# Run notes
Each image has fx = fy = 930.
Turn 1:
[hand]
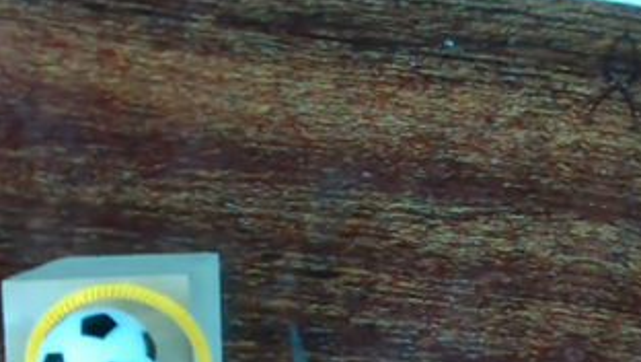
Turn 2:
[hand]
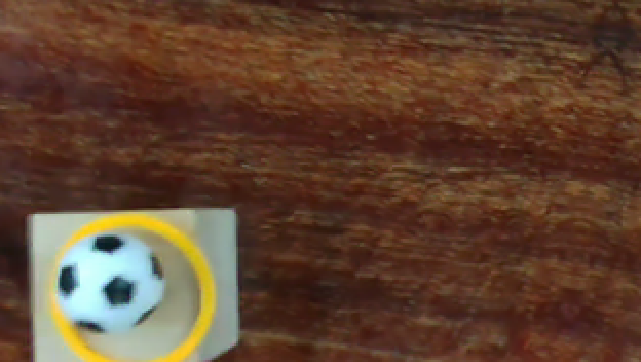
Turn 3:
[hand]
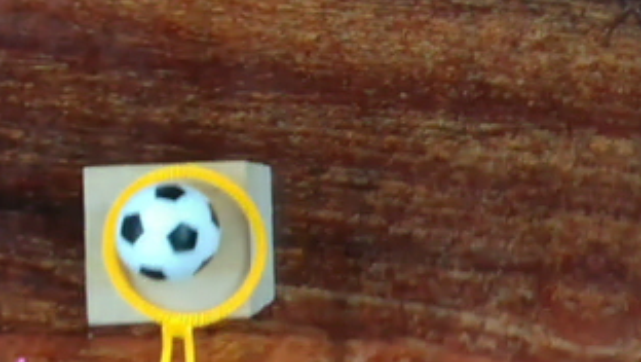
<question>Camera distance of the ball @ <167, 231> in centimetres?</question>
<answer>32.4</answer>
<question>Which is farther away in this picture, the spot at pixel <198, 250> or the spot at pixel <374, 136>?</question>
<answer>spot at pixel <374, 136></answer>
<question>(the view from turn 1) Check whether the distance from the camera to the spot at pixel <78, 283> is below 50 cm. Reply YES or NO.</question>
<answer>YES.</answer>
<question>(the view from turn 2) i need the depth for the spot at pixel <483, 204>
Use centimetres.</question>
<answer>39.1</answer>
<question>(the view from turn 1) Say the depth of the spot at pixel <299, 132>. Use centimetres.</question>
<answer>37.3</answer>
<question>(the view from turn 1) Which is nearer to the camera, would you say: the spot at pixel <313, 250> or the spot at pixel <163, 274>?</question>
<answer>spot at pixel <163, 274></answer>
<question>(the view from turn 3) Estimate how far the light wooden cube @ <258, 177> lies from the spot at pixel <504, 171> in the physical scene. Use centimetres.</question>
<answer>10.9</answer>
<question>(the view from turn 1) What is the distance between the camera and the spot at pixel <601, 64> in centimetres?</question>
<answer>36.3</answer>
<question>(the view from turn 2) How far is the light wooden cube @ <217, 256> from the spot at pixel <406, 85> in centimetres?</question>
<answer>10.7</answer>
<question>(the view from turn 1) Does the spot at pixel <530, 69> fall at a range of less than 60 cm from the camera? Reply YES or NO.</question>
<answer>YES.</answer>
